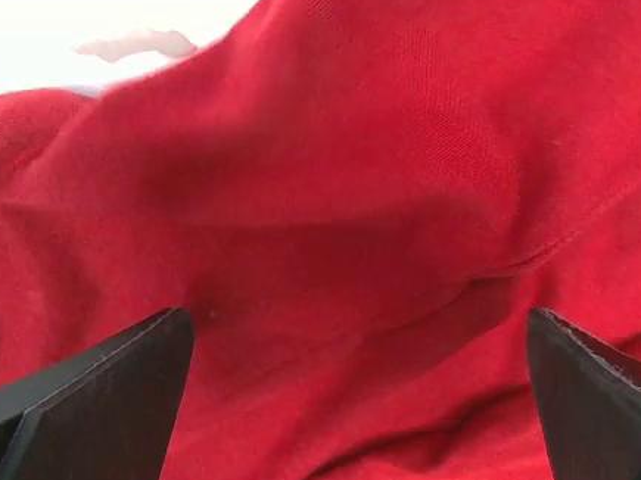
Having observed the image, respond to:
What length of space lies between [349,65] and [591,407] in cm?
8.4

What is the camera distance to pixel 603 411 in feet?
0.30

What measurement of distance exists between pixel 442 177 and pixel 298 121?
0.04 m

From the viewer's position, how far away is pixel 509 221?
0.14m

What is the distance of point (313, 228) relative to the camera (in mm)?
145

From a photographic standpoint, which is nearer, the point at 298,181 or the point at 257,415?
the point at 298,181

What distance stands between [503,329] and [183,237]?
0.287 ft

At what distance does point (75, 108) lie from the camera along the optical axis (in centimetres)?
13.4

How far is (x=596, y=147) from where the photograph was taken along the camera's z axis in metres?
0.14

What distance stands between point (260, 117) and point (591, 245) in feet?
0.30

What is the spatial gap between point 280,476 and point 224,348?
42mm

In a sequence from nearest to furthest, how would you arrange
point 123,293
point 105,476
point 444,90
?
point 105,476, point 444,90, point 123,293

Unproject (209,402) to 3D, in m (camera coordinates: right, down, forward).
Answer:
(-0.029, 0.043, 0.156)

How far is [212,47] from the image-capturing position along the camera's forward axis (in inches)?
5.03

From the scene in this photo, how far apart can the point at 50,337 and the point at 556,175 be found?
13.3 cm

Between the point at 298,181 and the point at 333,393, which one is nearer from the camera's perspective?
the point at 298,181

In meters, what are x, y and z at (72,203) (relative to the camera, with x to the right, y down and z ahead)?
(-0.055, -0.008, 0.136)

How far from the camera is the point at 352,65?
0.406 ft

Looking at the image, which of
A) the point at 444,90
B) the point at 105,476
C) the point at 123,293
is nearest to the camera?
the point at 105,476

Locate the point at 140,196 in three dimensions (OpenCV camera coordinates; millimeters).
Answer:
(-41, -10, 136)

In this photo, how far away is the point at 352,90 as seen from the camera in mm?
126

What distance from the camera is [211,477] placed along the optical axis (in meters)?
0.16
